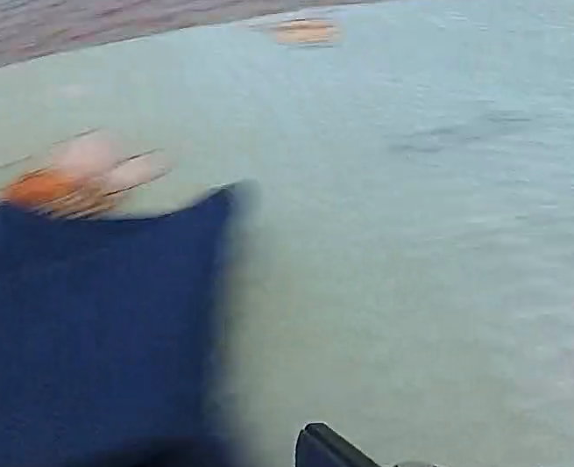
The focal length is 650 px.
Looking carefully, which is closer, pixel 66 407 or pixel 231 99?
pixel 66 407

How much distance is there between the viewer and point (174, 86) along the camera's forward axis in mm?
543

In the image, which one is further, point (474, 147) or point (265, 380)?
point (474, 147)

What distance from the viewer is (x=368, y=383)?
245 millimetres

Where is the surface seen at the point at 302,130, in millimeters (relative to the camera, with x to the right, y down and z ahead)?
(12, -70, 442)

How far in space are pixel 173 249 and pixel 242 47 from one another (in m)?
0.37

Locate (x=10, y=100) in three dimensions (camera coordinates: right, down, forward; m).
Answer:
(-0.258, -0.130, 0.573)

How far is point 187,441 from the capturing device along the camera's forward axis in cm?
20.4

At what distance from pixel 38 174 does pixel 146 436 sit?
27.4 centimetres

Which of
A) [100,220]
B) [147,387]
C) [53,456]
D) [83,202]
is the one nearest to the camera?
[53,456]

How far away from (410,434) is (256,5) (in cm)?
65.0

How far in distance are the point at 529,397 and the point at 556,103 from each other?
0.971ft

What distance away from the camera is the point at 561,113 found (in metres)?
0.44

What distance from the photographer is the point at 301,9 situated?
72.9 cm

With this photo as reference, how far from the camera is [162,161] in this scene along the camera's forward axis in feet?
1.37

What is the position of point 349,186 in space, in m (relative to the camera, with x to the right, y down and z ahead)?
(0.036, -0.027, 0.374)

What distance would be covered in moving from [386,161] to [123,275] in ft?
0.61

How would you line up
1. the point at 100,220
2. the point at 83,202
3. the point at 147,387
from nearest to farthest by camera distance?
the point at 147,387 < the point at 100,220 < the point at 83,202

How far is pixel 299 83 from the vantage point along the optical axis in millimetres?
522

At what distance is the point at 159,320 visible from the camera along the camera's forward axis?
257 mm

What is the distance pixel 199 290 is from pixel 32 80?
440mm

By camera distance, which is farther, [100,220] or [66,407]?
[100,220]

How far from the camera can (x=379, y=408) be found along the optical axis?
23.3 centimetres
